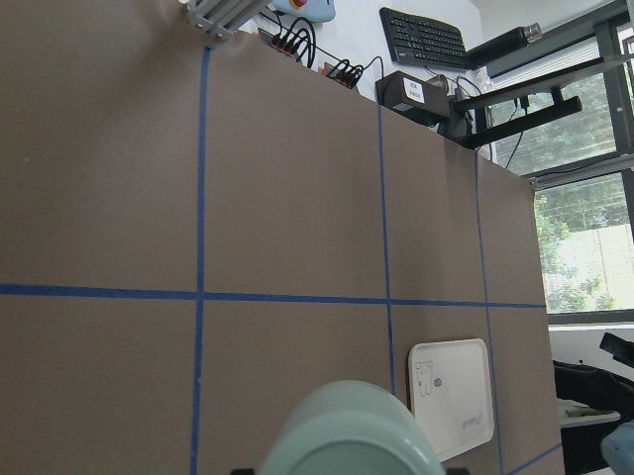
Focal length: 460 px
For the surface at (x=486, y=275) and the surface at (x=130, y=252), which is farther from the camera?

The surface at (x=486, y=275) is more distant.

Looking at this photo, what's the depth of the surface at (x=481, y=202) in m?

It's about 1.196 m away.

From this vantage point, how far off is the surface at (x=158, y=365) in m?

0.526 m or so.

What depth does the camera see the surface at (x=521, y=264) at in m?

1.316 m, roughly.

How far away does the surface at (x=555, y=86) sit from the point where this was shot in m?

It's 1.089 m away.

